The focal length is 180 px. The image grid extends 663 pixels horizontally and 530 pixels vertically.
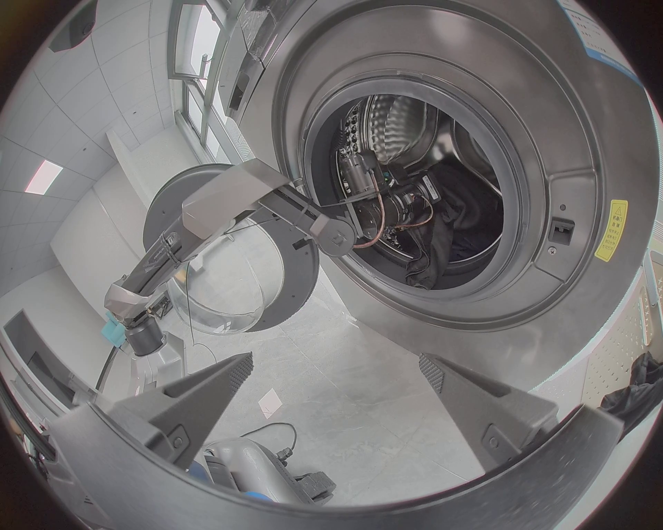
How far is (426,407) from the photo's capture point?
35.0 centimetres

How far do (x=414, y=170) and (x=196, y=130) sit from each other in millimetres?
4091

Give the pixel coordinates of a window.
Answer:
(204, 38)

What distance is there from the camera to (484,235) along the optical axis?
10.79 inches

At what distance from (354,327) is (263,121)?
0.669m

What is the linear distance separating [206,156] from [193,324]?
3817mm

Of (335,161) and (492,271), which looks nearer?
(492,271)

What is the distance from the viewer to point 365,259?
357 millimetres

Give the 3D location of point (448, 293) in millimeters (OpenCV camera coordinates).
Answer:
(171, 42, 234)

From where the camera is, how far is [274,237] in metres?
0.356

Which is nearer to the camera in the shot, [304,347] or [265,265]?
[265,265]

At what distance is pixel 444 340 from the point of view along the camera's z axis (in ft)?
1.041

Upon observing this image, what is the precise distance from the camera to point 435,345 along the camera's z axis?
1.177 ft

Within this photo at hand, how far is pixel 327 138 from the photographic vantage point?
0.232m

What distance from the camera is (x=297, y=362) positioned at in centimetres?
63.5

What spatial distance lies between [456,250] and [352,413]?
50.2 centimetres

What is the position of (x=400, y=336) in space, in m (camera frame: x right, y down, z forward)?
(0.197, 0.208, 0.478)

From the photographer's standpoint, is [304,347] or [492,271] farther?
[304,347]
